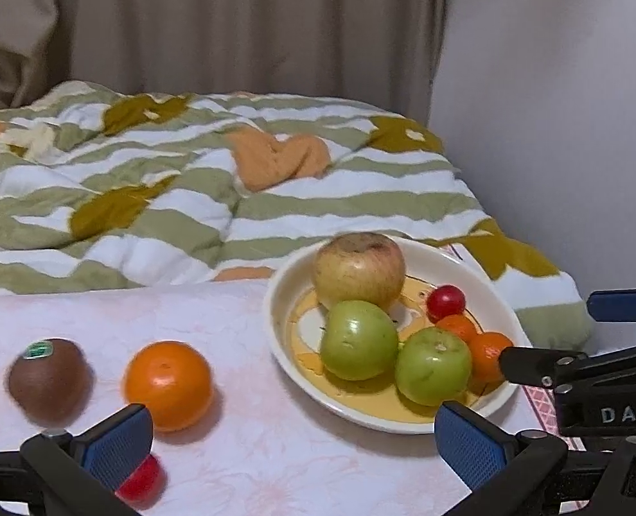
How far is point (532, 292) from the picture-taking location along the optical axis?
588 millimetres

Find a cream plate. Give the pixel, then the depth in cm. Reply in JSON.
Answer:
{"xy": [494, 296], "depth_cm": 38.4}

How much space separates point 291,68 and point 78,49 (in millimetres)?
654

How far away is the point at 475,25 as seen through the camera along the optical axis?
1.11 m

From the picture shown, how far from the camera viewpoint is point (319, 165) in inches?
38.21

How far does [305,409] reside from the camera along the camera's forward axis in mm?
316

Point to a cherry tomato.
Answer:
[141, 477]

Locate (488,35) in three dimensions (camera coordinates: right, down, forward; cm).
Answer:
(42.8, -56.3, 105.9)

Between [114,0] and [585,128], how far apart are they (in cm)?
122.9

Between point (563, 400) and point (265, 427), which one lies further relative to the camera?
point (265, 427)

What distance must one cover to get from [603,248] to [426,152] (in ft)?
1.49

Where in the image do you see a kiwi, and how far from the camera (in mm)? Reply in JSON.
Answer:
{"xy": [48, 381], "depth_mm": 268}

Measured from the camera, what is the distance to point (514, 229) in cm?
106.1

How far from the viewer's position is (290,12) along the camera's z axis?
129.6 cm

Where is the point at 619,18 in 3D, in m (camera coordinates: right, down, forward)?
(0.541, -0.440, 0.656)

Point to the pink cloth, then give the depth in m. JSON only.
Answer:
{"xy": [270, 463], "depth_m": 0.280}

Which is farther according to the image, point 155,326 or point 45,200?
point 45,200

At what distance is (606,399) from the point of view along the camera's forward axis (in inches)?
5.86

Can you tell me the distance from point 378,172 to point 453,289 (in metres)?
0.62

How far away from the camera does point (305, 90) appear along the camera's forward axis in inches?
58.26

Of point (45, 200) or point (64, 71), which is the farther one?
point (64, 71)

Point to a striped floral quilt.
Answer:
[141,187]
